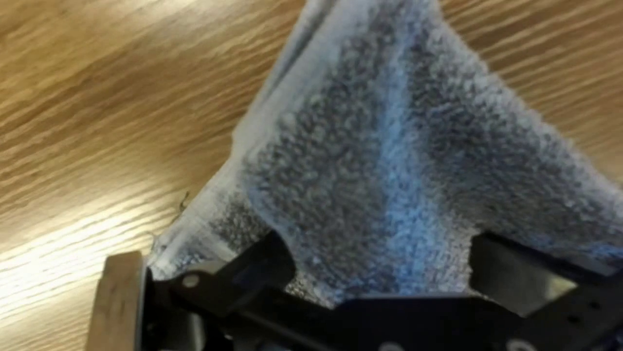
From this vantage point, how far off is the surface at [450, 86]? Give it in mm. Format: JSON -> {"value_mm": 115}
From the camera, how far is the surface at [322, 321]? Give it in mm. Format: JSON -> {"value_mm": 78}
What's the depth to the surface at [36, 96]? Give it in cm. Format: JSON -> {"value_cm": 13.0}
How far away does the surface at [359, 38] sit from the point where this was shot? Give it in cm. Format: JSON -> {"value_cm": 11.0}
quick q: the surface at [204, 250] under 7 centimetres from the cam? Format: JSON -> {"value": false}
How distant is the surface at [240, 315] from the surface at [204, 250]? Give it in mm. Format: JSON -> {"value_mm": 67}
